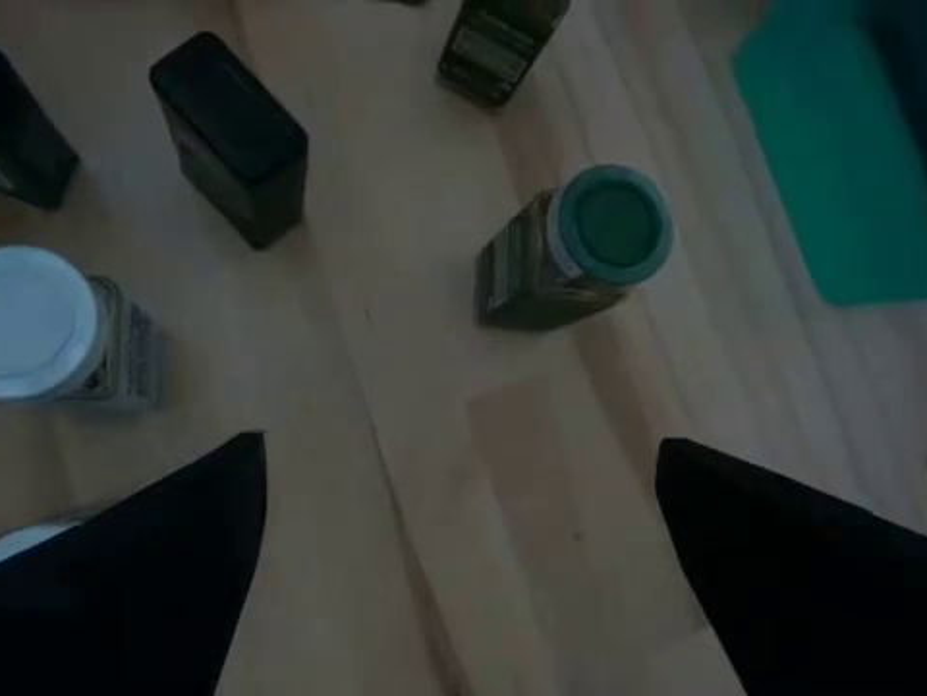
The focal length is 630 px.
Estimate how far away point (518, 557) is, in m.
0.31
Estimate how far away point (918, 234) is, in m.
0.30
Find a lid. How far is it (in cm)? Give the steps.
Location: (16, 312)
Opposite edges: (18, 246), (18, 399)
Size in the image = 399 - 246 = 153 px
Real size ≈ 4.4 cm
Distance = focal length × real size / size in the image = 630 × 4.4 / 153 = 18.1 cm
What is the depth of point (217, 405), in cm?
28.9
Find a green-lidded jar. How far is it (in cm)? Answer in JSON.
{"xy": [584, 244], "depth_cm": 22.0}
